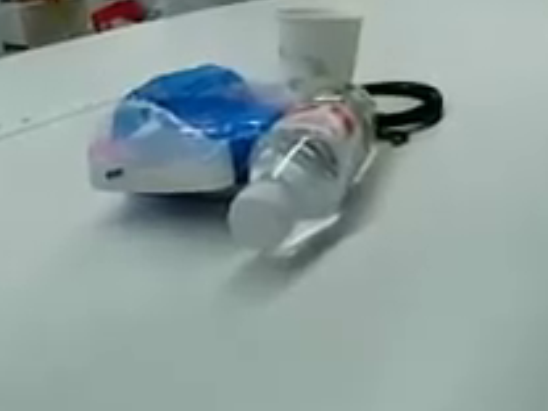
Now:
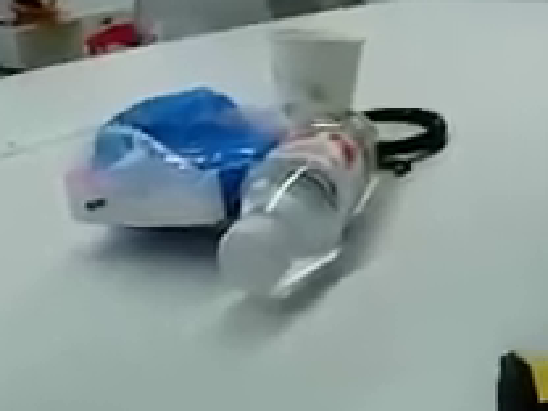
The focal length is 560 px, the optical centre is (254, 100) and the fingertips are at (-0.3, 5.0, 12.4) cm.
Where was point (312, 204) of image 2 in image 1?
[314, 172]
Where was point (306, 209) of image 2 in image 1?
[309, 177]
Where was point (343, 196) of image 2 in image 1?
[343, 165]
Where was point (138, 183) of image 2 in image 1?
[154, 152]
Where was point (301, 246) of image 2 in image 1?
[304, 211]
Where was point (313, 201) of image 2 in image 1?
[315, 169]
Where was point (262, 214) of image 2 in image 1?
[268, 181]
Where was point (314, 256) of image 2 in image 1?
[316, 220]
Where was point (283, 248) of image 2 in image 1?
[287, 213]
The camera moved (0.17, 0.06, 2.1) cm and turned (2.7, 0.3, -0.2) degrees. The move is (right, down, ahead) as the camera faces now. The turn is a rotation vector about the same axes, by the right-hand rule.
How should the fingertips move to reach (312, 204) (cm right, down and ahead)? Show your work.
Match in image 1: (314, 172)
Lens distortion: small
Corrected for the turn = (314, 172) rotated by (-2.7, -0.3, 0.2) degrees = (311, 199)
Parallax in y = 199 − 204 = -5 px, too small to triangulate
Depth by eye ≈ 27.5 cm
Right of the camera = (x − centre x) × depth ÷ focal length = (312 − 254) × 27.5 ÷ 560 = 2.8 cm
Down from the camera = (y − centre y) × depth ÷ focal length = (204 − 100) × 27.5 ÷ 560 = 5.1 cm
Offset = (right, down, depth) − fingertips = (2.8, 5.1, 27.5) − (-0.3, 5.0, 12.4) = (3.1, 0.1, 15.1) cm
Between the fingers? no
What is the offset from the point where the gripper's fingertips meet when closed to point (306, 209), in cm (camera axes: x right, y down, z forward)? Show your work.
Match in image 1: (309, 177)
Lens distortion: small
Corrected for the turn = (309, 177) rotated by (-2.7, -0.3, 0.2) degrees = (306, 204)
Parallax in y = 204 − 209 = -5 px, too small to triangulate
Depth by eye ≈ 27.2 cm
Right of the camera = (x − centre x) × depth ÷ focal length = (306 − 254) × 27.2 ÷ 560 = 2.5 cm
Down from the camera = (y − centre y) × depth ÷ focal length = (209 − 100) × 27.2 ÷ 560 = 5.3 cm
Offset = (right, down, depth) − fingertips = (2.5, 5.3, 27.2) − (-0.3, 5.0, 12.4) = (2.8, 0.3, 14.8) cm
Between the fingers? no
